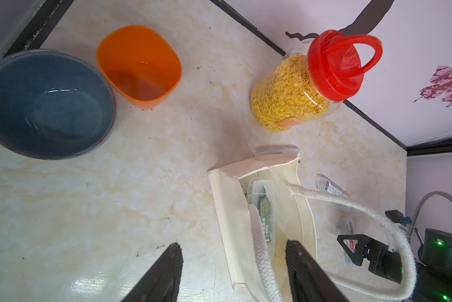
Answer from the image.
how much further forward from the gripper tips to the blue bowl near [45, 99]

0.220 m

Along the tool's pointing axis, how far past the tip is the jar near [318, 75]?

0.240 m

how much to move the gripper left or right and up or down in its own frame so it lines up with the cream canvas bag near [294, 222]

0.117 m right, then 0.167 m down

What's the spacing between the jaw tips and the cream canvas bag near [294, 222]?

0.271 m

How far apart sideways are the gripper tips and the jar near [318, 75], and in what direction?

0.136 m right

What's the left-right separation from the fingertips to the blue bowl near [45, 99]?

0.290 m left

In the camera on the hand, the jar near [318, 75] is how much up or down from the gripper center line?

0.063 m up

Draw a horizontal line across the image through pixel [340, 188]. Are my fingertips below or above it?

below

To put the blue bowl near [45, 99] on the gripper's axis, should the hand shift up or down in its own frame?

up

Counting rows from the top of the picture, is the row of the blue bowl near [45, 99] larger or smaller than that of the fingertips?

smaller

